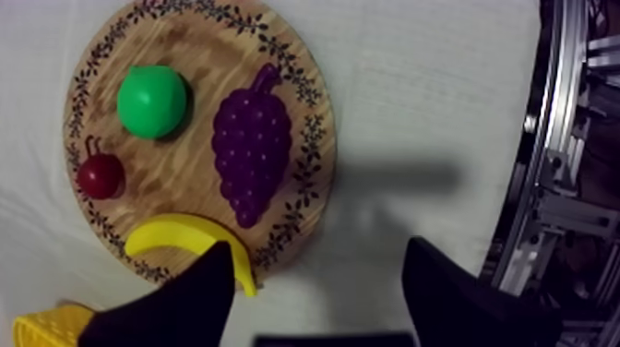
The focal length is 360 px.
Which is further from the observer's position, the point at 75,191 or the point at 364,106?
the point at 75,191

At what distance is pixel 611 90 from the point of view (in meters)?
0.278

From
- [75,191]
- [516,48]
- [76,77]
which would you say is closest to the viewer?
[516,48]

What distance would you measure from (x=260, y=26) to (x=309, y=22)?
0.145 ft

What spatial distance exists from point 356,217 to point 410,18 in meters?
0.189

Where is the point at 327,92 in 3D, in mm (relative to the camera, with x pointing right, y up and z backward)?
(16, 74, -311)

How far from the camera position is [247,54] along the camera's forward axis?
0.311m

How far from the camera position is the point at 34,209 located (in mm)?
405

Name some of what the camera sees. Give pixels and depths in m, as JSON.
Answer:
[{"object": "pear", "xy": [149, 101], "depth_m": 0.278}, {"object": "wooden board", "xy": [198, 65], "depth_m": 0.327}]

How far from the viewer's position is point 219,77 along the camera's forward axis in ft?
1.067

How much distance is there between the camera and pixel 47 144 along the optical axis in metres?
0.379

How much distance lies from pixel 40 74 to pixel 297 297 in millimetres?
438

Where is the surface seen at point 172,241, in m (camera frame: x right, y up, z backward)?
(-0.133, -0.063, -0.324)

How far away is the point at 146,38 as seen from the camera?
32.4cm

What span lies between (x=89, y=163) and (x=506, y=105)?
414mm

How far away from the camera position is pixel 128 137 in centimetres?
35.4

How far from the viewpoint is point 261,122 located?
0.895ft

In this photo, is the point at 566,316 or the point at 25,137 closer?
the point at 566,316
